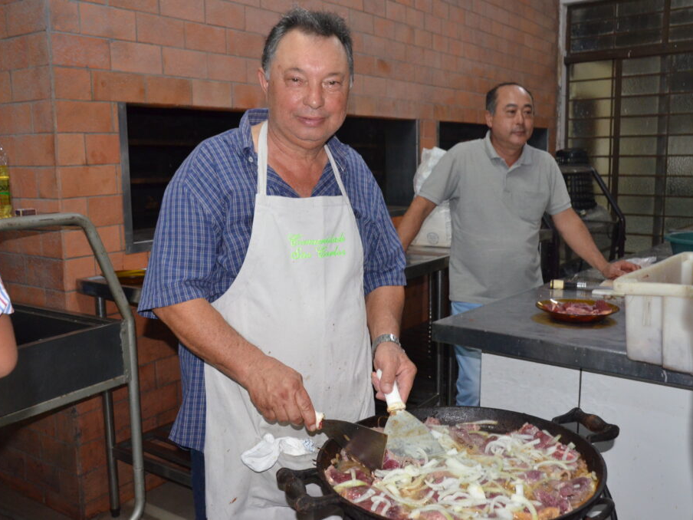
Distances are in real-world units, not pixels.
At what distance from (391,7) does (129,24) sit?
213 cm

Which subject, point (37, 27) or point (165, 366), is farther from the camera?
point (165, 366)

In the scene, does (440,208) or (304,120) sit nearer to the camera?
(304,120)

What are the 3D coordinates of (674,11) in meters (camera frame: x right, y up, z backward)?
(3.21, 2.43, -6.26)

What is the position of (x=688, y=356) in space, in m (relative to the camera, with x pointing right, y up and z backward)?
(0.89, -0.25, -1.66)

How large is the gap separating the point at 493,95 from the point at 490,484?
247cm

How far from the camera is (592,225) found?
17.5 ft

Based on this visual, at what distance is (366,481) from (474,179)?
2.19m

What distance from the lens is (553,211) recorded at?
3462mm

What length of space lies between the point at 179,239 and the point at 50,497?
199 cm

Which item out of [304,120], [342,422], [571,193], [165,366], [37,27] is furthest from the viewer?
[571,193]

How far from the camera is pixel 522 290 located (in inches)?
133

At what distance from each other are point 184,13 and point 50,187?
105 centimetres

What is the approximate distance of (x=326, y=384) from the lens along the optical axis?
6.15 ft

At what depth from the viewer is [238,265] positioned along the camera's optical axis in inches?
70.1

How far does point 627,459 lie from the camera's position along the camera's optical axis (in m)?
1.93

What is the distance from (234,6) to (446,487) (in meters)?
2.73

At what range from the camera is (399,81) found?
4.51m

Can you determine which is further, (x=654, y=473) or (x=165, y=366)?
(x=165, y=366)

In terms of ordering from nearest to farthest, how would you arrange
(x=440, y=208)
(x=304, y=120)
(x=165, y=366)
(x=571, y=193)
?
(x=304, y=120) < (x=165, y=366) < (x=440, y=208) < (x=571, y=193)

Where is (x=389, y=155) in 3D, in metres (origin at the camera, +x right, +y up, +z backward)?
(0.32, 0.79, -4.87)

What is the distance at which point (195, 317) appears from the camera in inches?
65.0

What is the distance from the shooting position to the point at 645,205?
22.4ft
